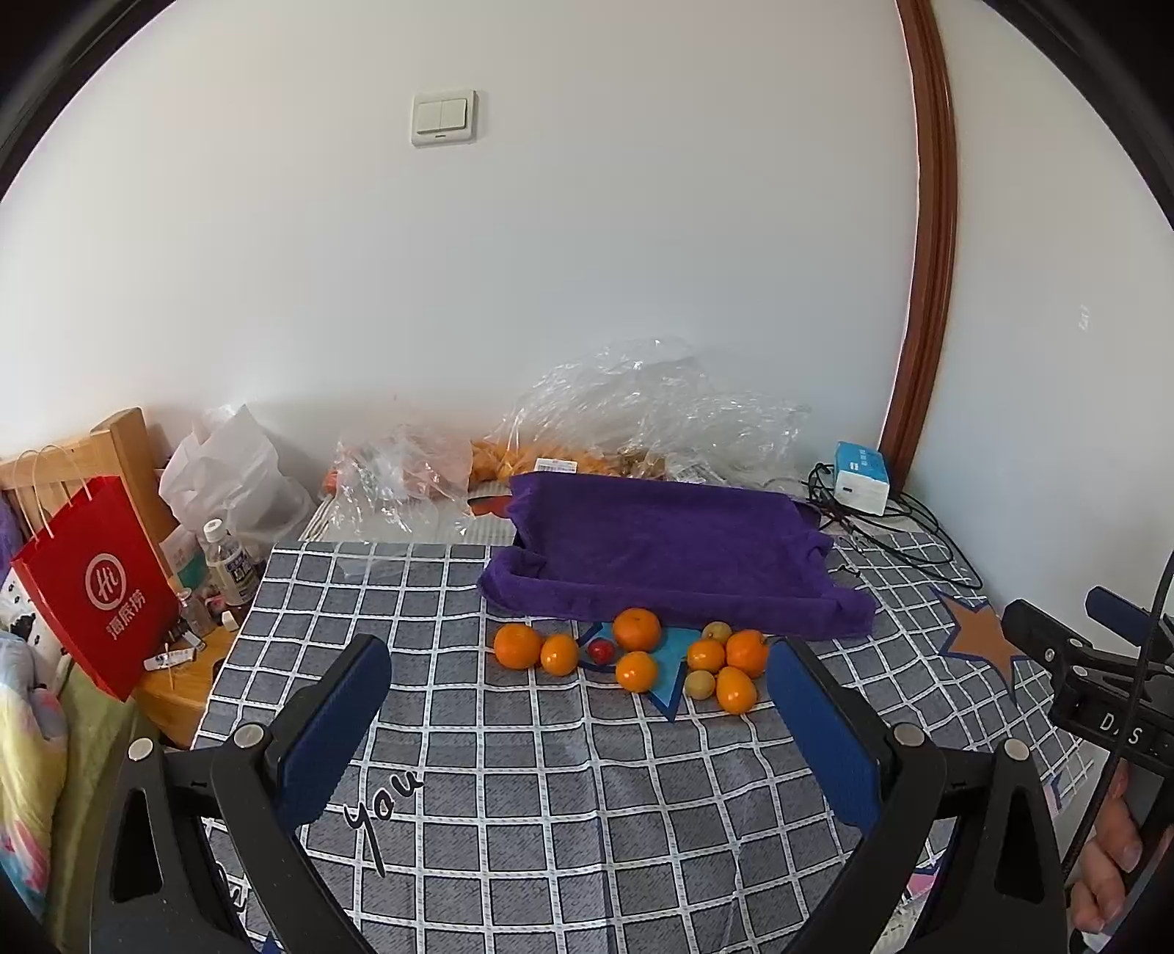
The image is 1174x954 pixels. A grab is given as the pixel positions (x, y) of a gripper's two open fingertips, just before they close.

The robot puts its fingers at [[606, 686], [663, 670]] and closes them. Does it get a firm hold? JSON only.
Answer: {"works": true}

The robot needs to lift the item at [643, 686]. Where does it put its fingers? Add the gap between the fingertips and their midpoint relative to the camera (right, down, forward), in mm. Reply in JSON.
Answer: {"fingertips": [[603, 670], [668, 685]], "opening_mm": 54, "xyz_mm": [45, 134, 342]}

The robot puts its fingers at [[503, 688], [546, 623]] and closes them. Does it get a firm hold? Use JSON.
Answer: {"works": true}

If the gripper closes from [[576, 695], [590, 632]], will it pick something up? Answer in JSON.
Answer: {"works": false, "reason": "slips"}

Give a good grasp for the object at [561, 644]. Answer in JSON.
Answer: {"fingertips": [[484, 646], [589, 659]]}

